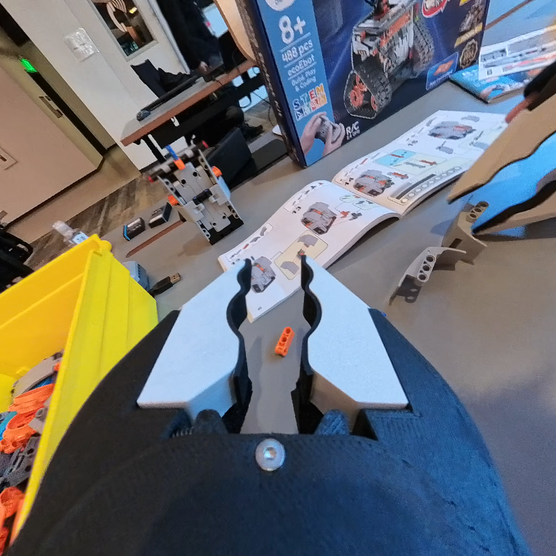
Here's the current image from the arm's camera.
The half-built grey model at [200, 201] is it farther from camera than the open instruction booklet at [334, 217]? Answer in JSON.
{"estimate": true}

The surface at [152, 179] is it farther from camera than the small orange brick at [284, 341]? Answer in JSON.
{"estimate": true}

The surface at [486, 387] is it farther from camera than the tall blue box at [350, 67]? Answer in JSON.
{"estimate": false}

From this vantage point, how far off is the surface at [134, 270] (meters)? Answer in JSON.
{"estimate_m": 0.335}

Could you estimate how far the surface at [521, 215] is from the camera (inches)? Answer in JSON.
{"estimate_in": 6.9}

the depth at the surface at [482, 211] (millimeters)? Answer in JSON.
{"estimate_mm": 189}

